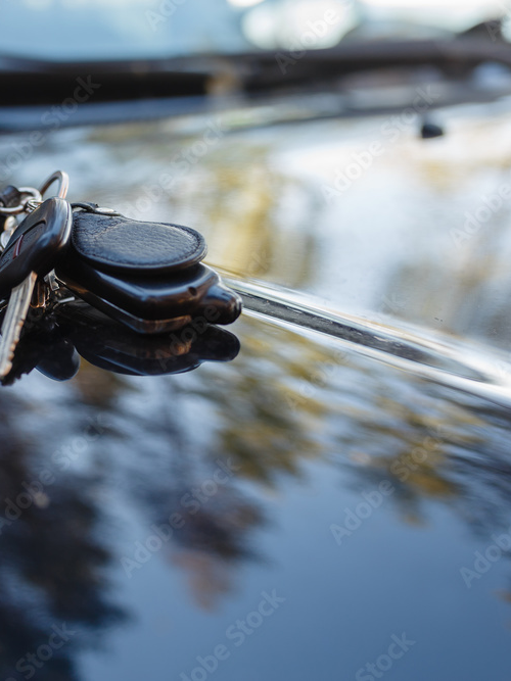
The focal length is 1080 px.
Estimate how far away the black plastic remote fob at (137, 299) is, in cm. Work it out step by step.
Opposite edges: (67, 287), (240, 298)
Actual size ≈ 5.2 cm
Size in the image = √((240 − 67)² + (298 − 287)²) = 173 px
Distance from the camera = focal length × actual size / size in the image = 1080 × 5.2 / 173 = 32.5 cm
